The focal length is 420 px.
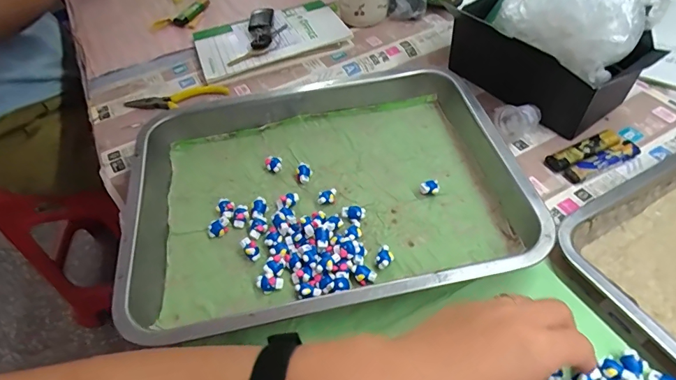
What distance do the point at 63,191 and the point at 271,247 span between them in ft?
2.523

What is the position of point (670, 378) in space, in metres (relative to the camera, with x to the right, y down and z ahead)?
(0.226, 0.128, 0.283)

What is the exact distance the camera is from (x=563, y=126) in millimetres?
451

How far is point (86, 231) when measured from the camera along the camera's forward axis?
1.485m

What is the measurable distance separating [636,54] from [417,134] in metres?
0.227

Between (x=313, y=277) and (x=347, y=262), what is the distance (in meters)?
0.031

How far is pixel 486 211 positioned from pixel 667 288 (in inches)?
5.84

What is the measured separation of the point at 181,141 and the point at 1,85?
0.540 m

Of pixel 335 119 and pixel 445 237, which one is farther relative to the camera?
pixel 335 119

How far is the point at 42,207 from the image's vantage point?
928 mm

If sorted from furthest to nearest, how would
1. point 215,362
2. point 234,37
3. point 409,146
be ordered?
point 234,37 → point 409,146 → point 215,362

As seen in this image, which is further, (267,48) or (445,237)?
(267,48)

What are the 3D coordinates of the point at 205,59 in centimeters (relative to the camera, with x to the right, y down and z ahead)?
(-17.8, -17.5, 55.9)

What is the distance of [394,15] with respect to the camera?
0.586 metres

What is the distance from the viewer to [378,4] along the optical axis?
0.565 metres

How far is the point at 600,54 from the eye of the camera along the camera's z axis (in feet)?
1.246

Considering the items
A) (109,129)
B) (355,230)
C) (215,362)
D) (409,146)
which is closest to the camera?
(215,362)

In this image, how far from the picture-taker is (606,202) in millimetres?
368

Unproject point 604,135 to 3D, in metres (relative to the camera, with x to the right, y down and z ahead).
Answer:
(0.276, -0.056, 0.432)

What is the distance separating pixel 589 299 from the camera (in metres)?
0.332

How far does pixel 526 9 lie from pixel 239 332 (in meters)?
0.393

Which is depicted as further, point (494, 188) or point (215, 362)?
point (494, 188)

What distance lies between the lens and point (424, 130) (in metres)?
0.462
